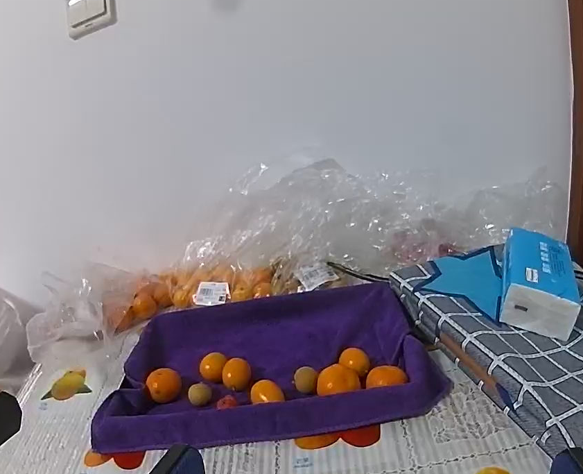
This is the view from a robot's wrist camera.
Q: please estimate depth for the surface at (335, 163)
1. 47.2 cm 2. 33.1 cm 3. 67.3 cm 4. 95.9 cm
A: 3
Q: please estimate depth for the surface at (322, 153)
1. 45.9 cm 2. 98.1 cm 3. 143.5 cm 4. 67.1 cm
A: 4
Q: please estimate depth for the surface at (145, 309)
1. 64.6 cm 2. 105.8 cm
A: 1
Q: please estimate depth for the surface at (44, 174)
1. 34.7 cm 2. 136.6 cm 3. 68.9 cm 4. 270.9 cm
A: 3
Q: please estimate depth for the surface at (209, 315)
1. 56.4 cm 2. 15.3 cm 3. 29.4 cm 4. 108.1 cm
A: 1
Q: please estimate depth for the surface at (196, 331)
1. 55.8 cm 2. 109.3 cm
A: 1
